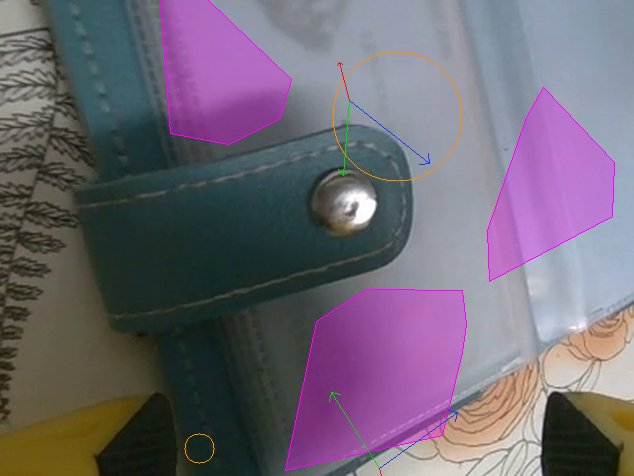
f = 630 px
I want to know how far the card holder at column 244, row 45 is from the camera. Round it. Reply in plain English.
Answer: Roughly 0.10 metres.
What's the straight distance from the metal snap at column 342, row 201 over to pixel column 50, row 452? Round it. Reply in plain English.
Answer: roughly 0.05 metres
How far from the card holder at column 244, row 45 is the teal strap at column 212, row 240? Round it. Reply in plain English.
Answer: It comes to 0.03 metres.
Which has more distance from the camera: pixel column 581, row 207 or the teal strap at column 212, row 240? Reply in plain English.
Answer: Pixel column 581, row 207 is further away.
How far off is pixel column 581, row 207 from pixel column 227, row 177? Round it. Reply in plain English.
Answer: I get 0.08 metres.
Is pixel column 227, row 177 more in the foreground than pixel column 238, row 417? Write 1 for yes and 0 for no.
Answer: 1
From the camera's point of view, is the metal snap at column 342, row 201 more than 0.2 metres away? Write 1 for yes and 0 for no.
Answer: 0
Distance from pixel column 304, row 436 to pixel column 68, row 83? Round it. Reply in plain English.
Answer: I'd say 0.07 metres.
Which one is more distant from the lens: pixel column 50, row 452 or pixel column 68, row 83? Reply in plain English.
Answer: Farther: pixel column 68, row 83
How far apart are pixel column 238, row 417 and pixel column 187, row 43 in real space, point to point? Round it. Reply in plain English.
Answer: approx 0.06 metres
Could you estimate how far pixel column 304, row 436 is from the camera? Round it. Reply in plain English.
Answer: It's 0.11 metres away.
